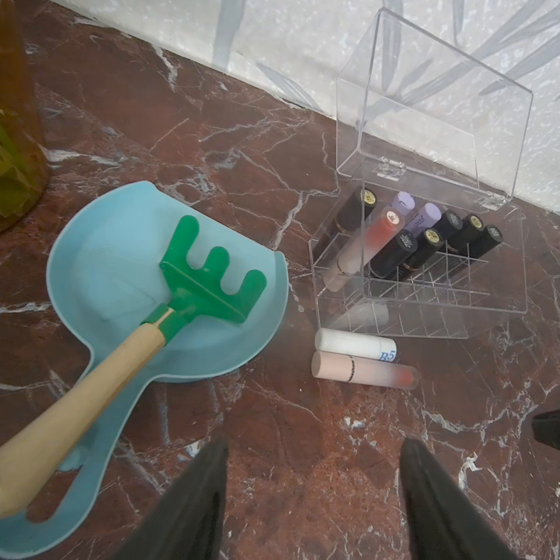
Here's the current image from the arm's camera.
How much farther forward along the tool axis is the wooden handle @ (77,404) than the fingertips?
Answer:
Roughly 0.037 m ahead of the tips.
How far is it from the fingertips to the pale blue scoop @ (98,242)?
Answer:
The fingertips are 0.205 m from the pale blue scoop @ (98,242).
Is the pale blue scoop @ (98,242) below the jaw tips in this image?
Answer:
No.
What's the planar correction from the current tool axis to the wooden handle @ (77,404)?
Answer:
The sideways and vertical offset from the gripper's axis to the wooden handle @ (77,404) is 0.104 m to the left and 0.021 m down.
